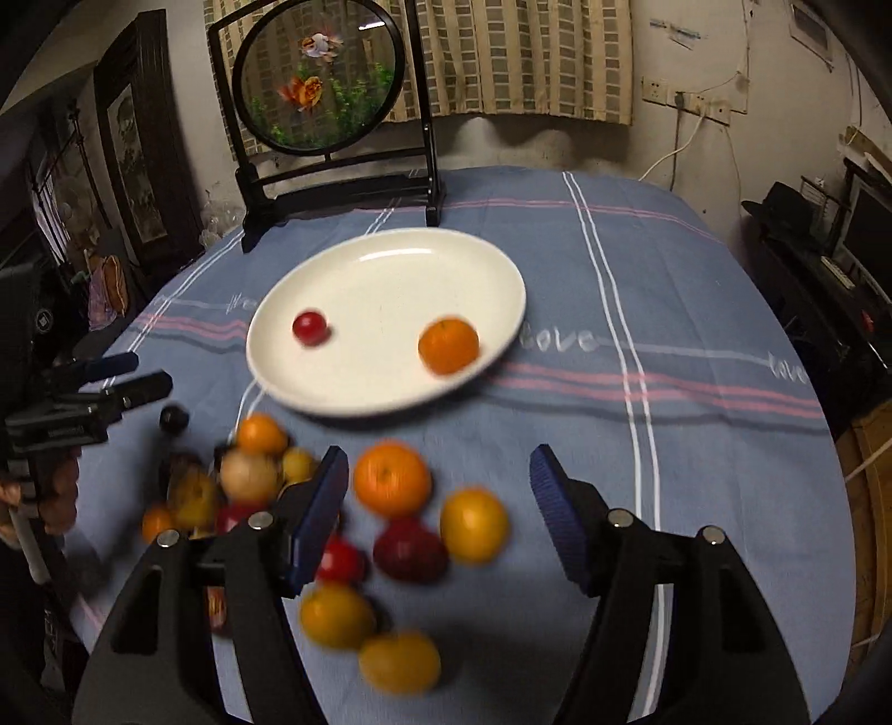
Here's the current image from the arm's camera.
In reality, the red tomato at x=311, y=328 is 0.031 meters wide.
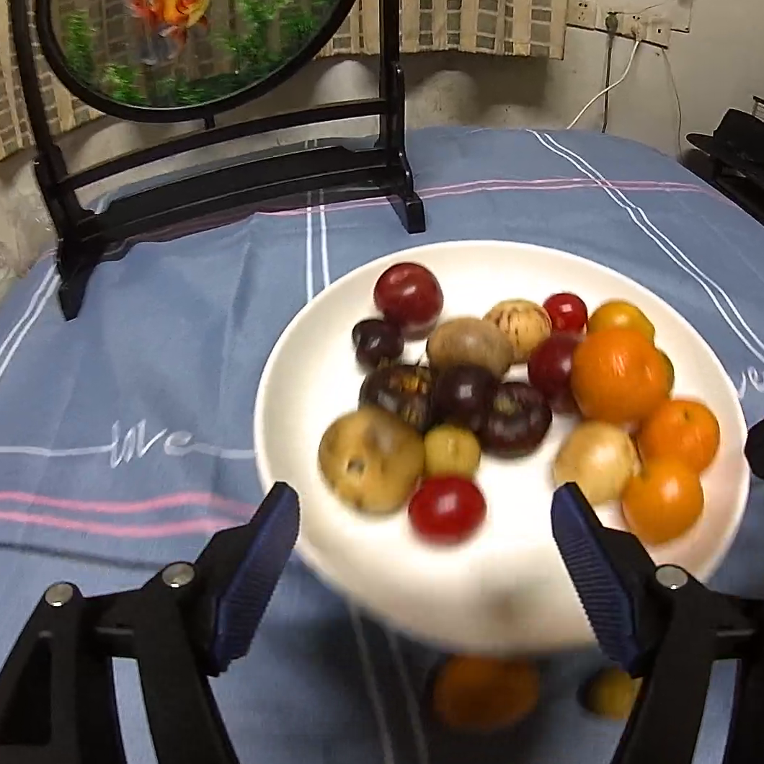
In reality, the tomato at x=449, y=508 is 0.030 meters wide.
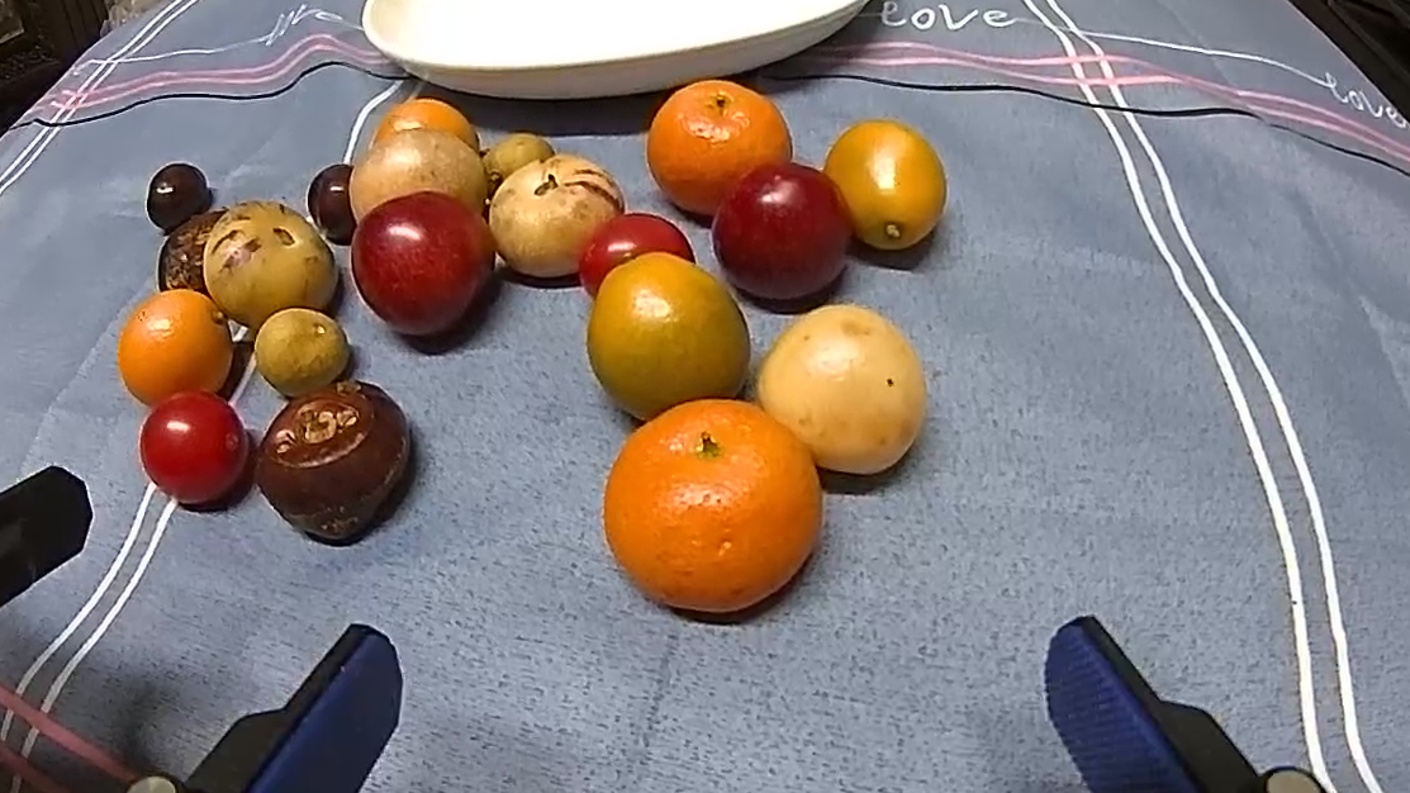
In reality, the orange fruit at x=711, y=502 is 0.043 meters wide.
